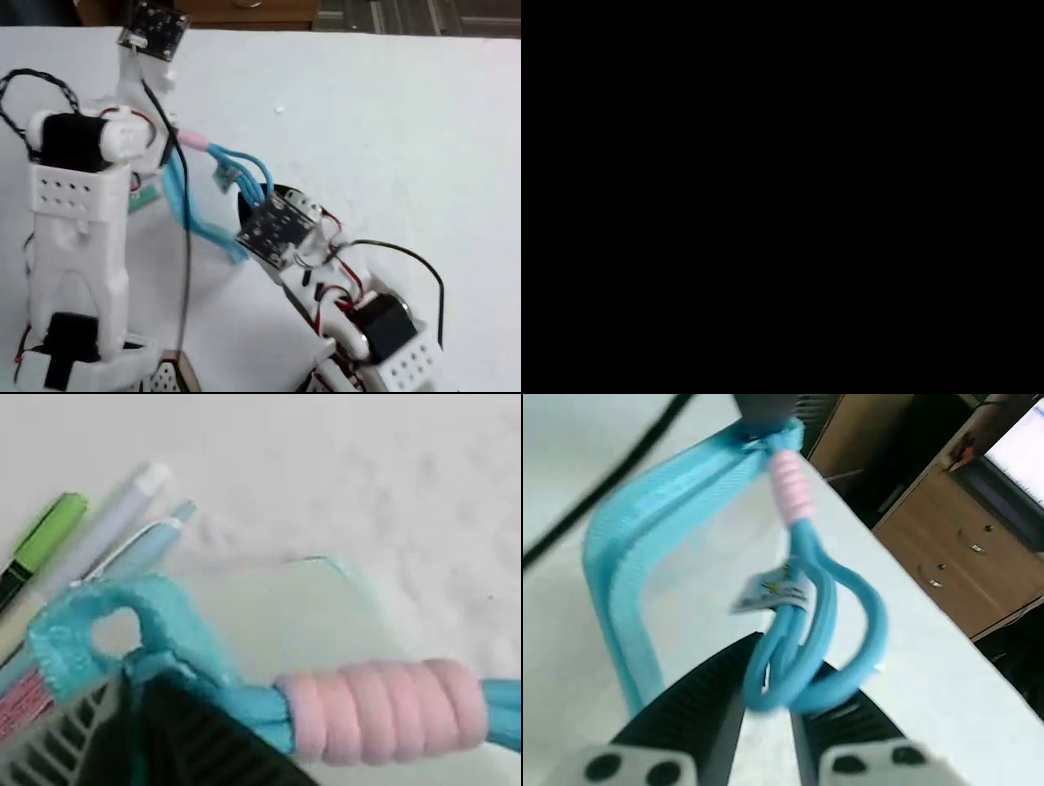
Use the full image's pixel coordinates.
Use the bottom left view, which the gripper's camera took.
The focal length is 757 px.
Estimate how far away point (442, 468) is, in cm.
31.0
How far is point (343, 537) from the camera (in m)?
0.312
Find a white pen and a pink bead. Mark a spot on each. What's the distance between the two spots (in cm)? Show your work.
White pen: at (116, 521), depth: about 31.9 cm
Pink bead: at (385, 707), depth: about 12.0 cm
Offset across the image: about 6.7 cm
Depth offset = 31.9 - 12.0 = 19.9 cm
Distance = sqrt(offset across the image^2 + depth offset^2) = sqrt(6.7^2 + 19.9^2) = 21.0 cm
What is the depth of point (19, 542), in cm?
32.7
